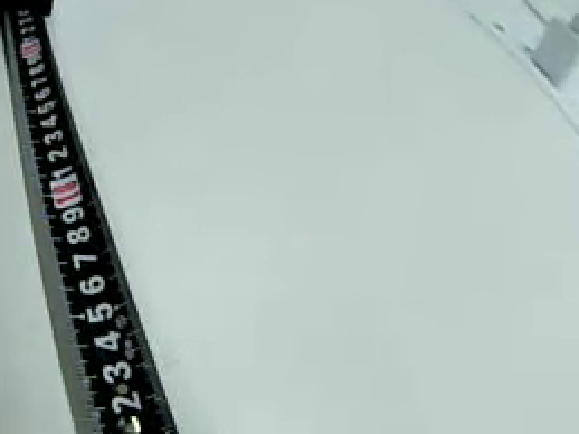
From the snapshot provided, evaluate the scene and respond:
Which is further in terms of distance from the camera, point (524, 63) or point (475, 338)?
point (524, 63)

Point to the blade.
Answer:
[88, 262]

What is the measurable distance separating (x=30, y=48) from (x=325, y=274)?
0.181m

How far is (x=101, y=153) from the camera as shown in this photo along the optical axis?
7.00 inches

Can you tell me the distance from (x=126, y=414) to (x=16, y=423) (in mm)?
35

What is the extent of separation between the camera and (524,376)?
183mm

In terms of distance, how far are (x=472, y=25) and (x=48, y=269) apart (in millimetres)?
360

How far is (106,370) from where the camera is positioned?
0.129m

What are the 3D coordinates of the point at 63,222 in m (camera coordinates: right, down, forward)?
(-0.080, 0.002, 0.155)

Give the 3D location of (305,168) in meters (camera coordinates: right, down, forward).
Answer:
(0.007, -0.020, 0.204)

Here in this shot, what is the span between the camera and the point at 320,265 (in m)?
0.180

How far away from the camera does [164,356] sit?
0.468 feet

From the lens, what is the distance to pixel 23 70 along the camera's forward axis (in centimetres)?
19.4

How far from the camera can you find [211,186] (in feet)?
0.604

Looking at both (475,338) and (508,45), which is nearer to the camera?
(475,338)

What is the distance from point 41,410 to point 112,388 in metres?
0.024

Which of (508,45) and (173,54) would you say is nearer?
(173,54)

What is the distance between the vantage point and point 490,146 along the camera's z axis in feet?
0.852
